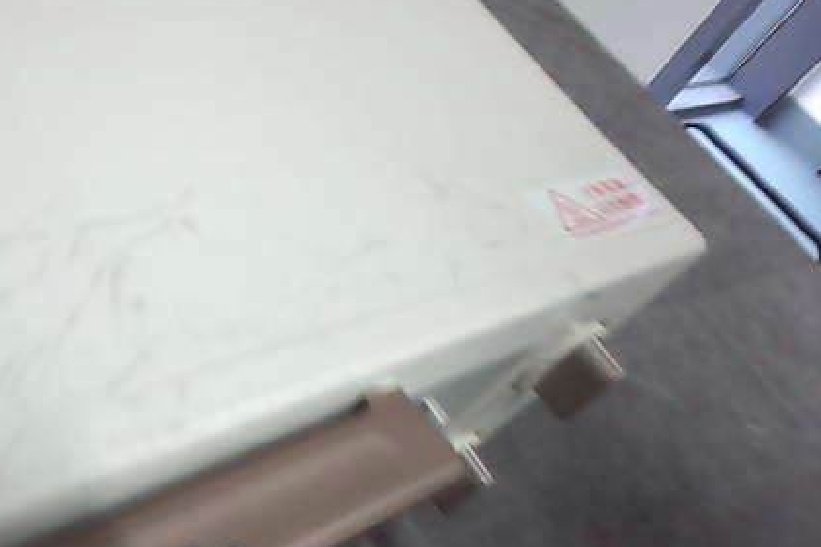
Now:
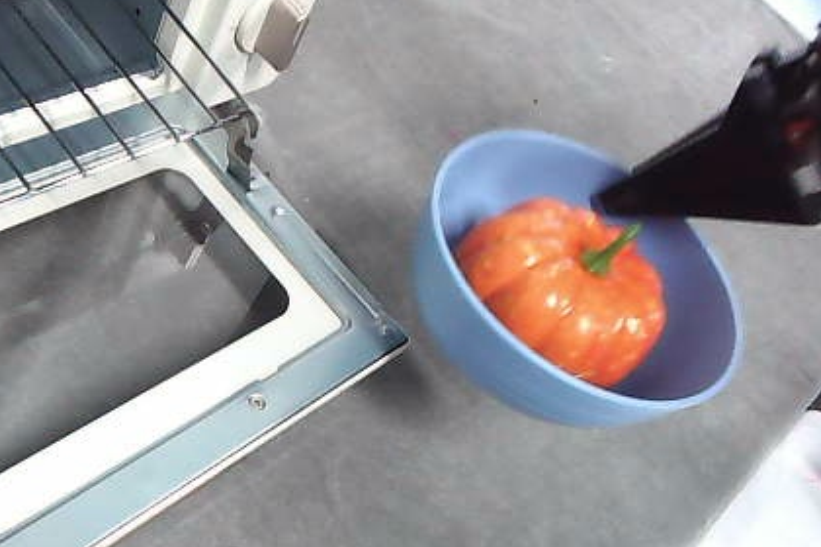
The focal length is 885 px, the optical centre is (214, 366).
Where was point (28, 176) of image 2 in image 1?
out of view
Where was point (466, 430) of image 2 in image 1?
out of view
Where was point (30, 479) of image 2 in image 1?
out of view
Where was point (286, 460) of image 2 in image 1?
out of view
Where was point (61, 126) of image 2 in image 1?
out of view
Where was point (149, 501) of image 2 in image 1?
out of view
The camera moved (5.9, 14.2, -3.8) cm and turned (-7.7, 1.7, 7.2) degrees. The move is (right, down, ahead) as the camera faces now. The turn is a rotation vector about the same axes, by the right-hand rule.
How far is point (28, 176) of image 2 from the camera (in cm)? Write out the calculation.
Same point in image 1: out of view, so can't triangulate
Depth by eye ≈ 37.9 cm
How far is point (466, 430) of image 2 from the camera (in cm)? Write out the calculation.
Same point in image 1: out of view, so can't triangulate
Depth by eye ≈ 42.5 cm
